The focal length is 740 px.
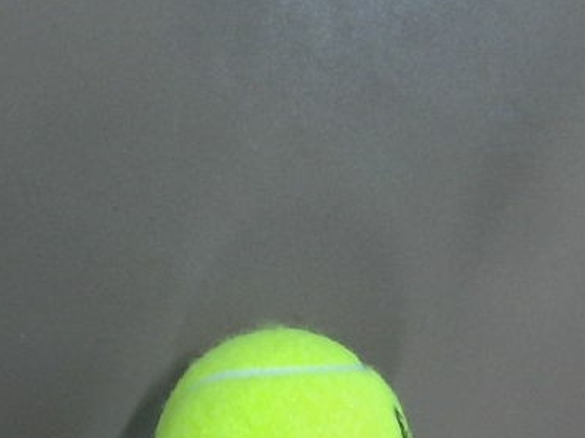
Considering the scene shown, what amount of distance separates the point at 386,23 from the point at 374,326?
99mm

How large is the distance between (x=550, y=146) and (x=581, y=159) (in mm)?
11

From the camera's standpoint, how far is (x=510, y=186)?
25.2 centimetres

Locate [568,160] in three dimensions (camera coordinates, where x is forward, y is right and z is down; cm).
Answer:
(25.6, 9.2, -2.0)

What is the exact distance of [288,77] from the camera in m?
0.238

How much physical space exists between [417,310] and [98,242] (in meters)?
0.106

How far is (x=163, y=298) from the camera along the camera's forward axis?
0.758 ft

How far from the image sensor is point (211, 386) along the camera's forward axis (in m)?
0.184

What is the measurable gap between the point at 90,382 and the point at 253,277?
6.1cm

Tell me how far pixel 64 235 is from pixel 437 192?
0.397ft

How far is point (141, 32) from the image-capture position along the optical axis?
0.229 meters

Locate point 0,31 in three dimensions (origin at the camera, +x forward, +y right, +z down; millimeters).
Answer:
(221, -90, -58)

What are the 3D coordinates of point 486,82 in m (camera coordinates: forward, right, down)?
(0.250, 0.064, -0.045)

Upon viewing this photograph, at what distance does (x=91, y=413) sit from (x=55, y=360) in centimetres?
2.0

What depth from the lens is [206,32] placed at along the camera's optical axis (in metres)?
0.233

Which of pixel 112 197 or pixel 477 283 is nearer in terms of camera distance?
pixel 112 197

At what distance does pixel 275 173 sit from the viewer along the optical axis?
0.237m

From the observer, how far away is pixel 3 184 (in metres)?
0.222

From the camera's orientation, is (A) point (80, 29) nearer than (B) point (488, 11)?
Yes

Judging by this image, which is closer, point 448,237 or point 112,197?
point 112,197

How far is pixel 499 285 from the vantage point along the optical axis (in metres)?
0.251
